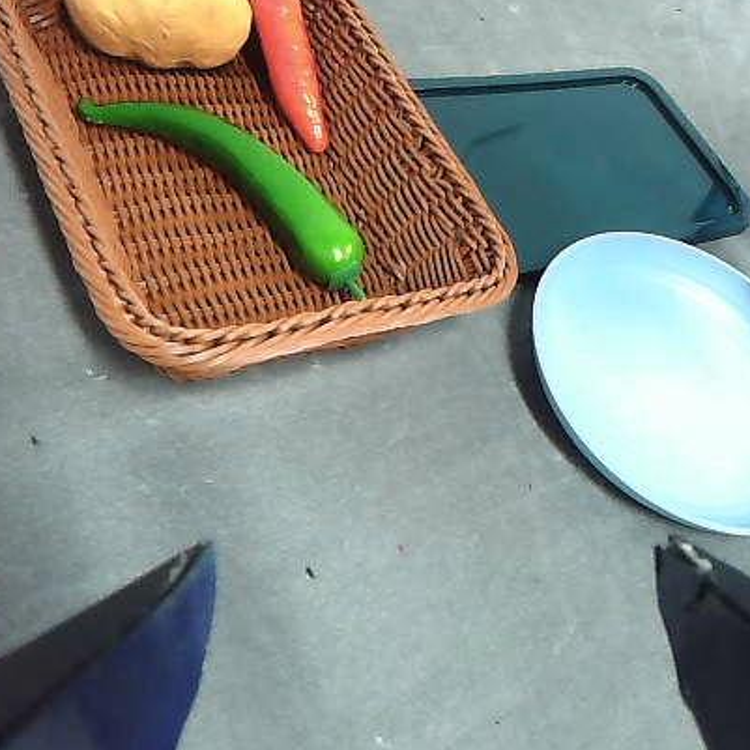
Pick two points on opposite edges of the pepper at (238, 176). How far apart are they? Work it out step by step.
Physical size ≈ 14.6 cm
Endpoints: (131, 101), (363, 263)
Size in pixels = √((363 - 131)² + (263 - 101)²) = 283 px
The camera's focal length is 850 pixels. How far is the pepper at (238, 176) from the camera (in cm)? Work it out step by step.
Distance from the camera = focal length · physical size / size in pixels = 850 · 14.6 / 283 = 43.9 cm
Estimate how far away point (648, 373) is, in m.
0.491
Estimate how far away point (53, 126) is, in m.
0.355
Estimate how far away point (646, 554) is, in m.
0.422
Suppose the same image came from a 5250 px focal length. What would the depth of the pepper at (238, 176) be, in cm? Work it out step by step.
Distance from the camera = focal length · physical size / size in pixels = 5250 · 14.6 / 283 = 270.8 cm
